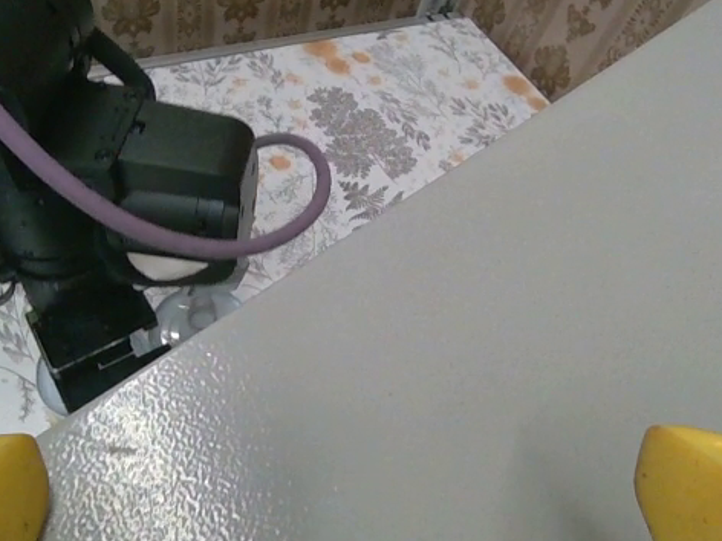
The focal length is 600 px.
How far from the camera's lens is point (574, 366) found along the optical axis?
136mm

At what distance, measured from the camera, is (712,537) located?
0.081m

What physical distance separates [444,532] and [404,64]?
72.3 cm

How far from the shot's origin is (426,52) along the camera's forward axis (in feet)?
2.575

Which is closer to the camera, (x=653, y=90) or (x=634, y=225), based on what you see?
(x=634, y=225)

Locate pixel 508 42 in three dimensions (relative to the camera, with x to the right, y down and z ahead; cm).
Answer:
(20.9, -32.4, 83.5)

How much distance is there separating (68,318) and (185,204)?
0.123 meters

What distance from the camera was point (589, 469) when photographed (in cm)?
12.3

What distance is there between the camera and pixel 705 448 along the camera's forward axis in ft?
0.276

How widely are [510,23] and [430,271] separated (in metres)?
0.786

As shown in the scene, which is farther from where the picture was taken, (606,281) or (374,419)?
(606,281)

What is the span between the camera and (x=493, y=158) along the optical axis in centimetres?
16.9

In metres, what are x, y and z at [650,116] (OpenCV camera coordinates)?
(0.096, -0.051, 0.198)

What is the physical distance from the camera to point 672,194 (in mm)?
177

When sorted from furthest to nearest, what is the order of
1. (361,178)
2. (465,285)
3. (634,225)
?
(361,178)
(634,225)
(465,285)

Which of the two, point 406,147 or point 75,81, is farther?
point 406,147

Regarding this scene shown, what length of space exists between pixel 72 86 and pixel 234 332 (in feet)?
0.576

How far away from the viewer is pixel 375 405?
4.69 inches

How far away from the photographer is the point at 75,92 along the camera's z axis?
239mm

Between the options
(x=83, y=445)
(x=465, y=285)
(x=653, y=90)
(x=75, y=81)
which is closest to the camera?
(x=83, y=445)

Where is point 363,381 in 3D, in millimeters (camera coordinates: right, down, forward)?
(0, 22, 121)

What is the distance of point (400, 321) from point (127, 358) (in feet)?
0.790

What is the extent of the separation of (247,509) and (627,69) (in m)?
0.194
